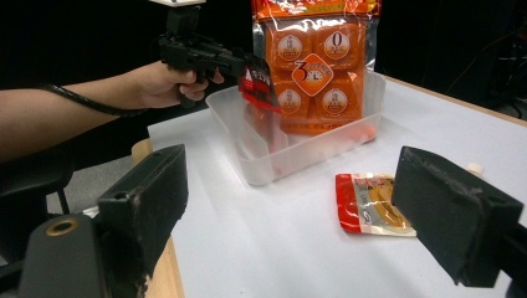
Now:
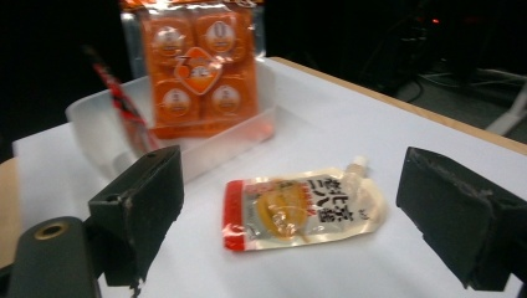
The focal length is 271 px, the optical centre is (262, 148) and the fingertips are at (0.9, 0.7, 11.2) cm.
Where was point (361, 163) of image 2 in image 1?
[476, 169]
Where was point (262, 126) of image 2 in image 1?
[366, 128]
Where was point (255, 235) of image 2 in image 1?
[369, 221]
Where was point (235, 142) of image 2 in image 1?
[339, 141]
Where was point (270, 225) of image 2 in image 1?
[384, 214]
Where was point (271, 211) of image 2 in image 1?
[385, 202]
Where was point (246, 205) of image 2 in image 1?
[359, 194]
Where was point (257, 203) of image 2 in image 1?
[370, 193]
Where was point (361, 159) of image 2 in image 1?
[476, 166]
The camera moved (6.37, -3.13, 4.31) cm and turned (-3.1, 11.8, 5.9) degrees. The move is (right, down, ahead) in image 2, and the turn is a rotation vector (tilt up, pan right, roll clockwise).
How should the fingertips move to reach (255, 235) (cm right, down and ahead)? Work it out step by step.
Match in image 1: (369, 221)
Lens distortion: small
Corrected for the turn = (369, 221) rotated by (3.1, -11.8, -5.9) degrees = (313, 194)
Parallax in x = 313 - 255 = 58 px
Pixels from centre = 313 - 262 = 51 px
Depth = (focal length × move right - pixels from centre × move ahead) / parallax = (271 × 6.37 - 51 × 4.31) / 58 = (1726.27 - 219.81) / 58 = 1506.46 / 58 = 26.0 cm
Right of the camera = (x - centre x) × depth / focal length = (255 - 262) × 26.0 / 271 = -0.7 cm
Down from the camera = (y - centre y) × depth / focal length = (235 - 148) × 26.0 / 271 = 8.3 cm
Offset = (right, down, depth) - fingertips = (-0.7, 8.3, 26.0) - (0.9, 0.7, 11.2) = (-1.6, 7.6, 14.8) cm
If I closed now, would that point be between the fingertips? no
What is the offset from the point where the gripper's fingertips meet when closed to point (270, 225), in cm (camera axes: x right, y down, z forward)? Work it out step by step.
Match in image 1: (384, 214)
Lens distortion: small
Corrected for the turn = (384, 214) rotated by (3.1, -11.8, -5.9) degrees = (326, 186)
Parallax in x = 326 - 270 = 56 px
Pixels from centre = 326 - 262 = 64 px
Depth = (focal length × move right - pixels from centre × move ahead) / parallax = (271 × 6.37 - 64 × 4.31) / 56 = (1726.27 - 275.84) / 56 = 1450.43 / 56 = 25.9 cm
Right of the camera = (x - centre x) × depth / focal length = (270 - 262) × 25.9 / 271 = 0.8 cm
Down from the camera = (y - centre y) × depth / focal length = (225 - 148) × 25.9 / 271 = 7.4 cm
Offset = (right, down, depth) - fingertips = (0.8, 7.4, 25.9) - (0.9, 0.7, 11.2) = (-0.1, 6.7, 14.7) cm
If I closed now, would that point be between the fingertips? no
